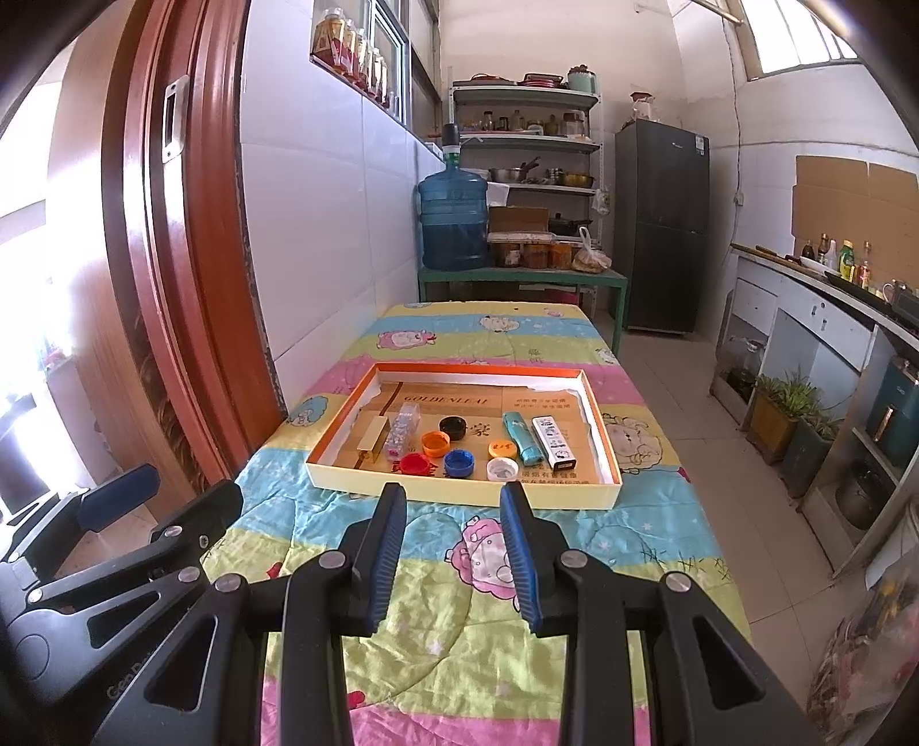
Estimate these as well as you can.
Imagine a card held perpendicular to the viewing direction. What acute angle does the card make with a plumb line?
27°.
